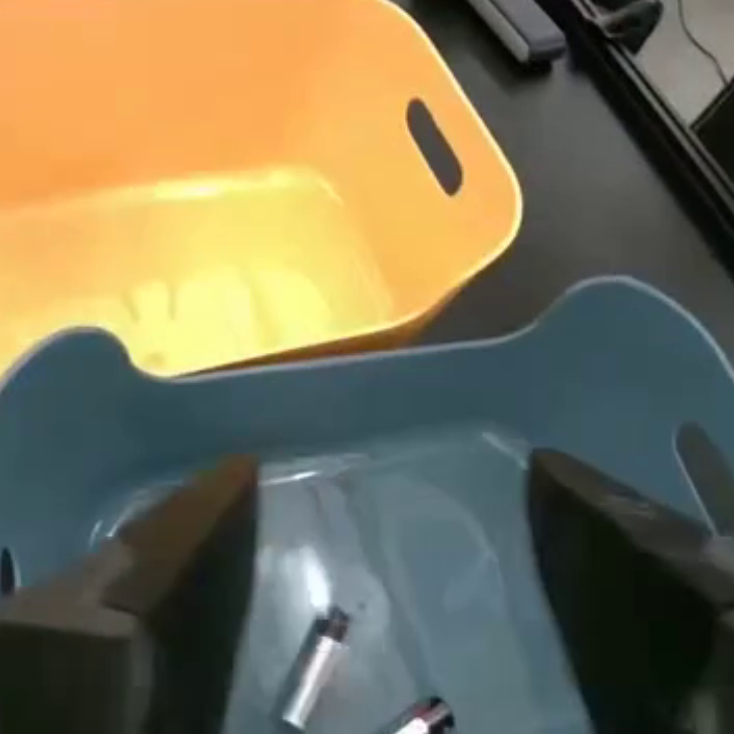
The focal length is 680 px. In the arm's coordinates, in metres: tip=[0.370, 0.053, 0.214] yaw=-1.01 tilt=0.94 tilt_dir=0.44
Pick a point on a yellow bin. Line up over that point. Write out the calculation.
Yellow bin: pixel (188, 167)
Going straight down, the gripper lands at: (261, 679)
Gap right in the picture ≈ -0.064 m
Gap up in the picture ≈ 0.282 m
Picture right, in the arm's axes = (cos(yaw), sin(yaw)) = (cos(-1.01), sin(-1.01)) = (0.532, -0.847)
Picture up, in the arm's axes = (-sin(yaw), cos(yaw)) = (0.847, 0.532)
Move = gap right × picture right + gap up × picture up = -0.064 × (0.532, -0.847) + 0.282 × (0.847, 0.532) = (0.205, 0.204) m
Goal = tip + move = (0.370, 0.053) + (0.205, 0.204) = (0.575, 0.257) m
Distance to move = √(0.205² + 0.204²) = 0.289 m
Lined up already (within 0.02 m)? 0.289 ≥ 0.02, so no
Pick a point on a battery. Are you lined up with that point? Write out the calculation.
Battery: pixel (323, 649)
Going straight down, the gripper lands at: (261, 679)
Gap right in the picture ≈ 0.025 m
Gap up in the picture ≈ 0.012 m
Picture right, in the arm's axes = (cos(yaw), sin(yaw)) = (cos(-1.01), sin(-1.01)) = (0.532, -0.847)
Picture up, in the arm's axes = (-sin(yaw), cos(yaw)) = (0.847, 0.532)
Move = gap right × picture right + gap up × picture up = 0.025 × (0.532, -0.847) + 0.012 × (0.847, 0.532) = (0.023, -0.015) m
Goal = tip + move = (0.370, 0.053) + (0.023, -0.015) = (0.393, 0.038) m
Distance to move = √(0.023² + (-0.015)²) = 0.027 m
Lined up (within 0.02 m)? 0.027 ≥ 0.02, so no
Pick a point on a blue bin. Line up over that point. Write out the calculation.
Blue bin: pixel (391, 435)
Going straight down, the gripper lands at: (261, 679)
Gap right in the picture ≈ 0.060 m
Gap up in the picture ≈ 0.116 m
Picture right, in the arm's axes = (cos(yaw), sin(yaw)) = (cos(-1.01), sin(-1.01)) = (0.532, -0.847)
Picture up, in the arm's axes = (-sin(yaw), cos(yaw)) = (0.847, 0.532)
Move = gap right × picture right + gap up × picture up = 0.060 × (0.532, -0.847) + 0.116 × (0.847, 0.532) = (0.130, 0.011) m
Goal = tip + move = (0.370, 0.053) + (0.130, 0.011) = (0.500, 0.064) m
Distance to move = √(0.130² + 0.011²) = 0.130 m
Lined up already (within 0.02 m)? 0.130 ≥ 0.02, so no
